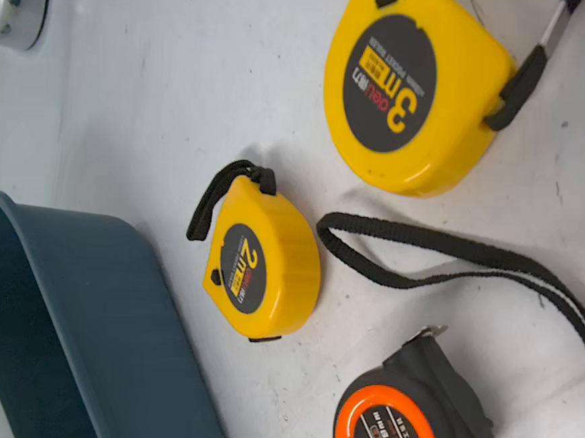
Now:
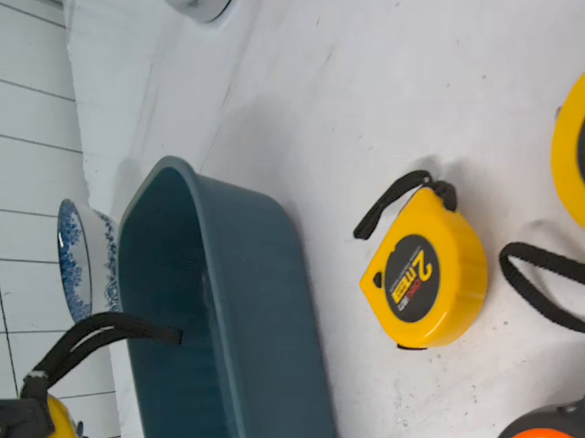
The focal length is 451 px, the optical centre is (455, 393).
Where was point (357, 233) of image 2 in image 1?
[190, 235]
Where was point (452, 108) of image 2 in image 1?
[258, 94]
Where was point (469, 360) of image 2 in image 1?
[325, 341]
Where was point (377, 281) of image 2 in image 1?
[215, 279]
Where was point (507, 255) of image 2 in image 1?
[327, 228]
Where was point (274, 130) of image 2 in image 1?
[111, 149]
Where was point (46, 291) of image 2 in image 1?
out of view
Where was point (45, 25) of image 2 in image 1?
out of view
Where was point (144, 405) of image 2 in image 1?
out of view
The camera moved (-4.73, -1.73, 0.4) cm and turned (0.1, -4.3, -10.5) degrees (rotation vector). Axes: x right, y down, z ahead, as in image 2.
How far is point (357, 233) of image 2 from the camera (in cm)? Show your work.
Match in image 1: (190, 235)
Lens distortion: small, but non-square pixels can throw off triangulation
Estimated depth ≈ 21.8 cm
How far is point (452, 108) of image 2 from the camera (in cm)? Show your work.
Match in image 1: (258, 94)
Lens distortion: small, but non-square pixels can throw off triangulation
Estimated depth ≈ 20.4 cm
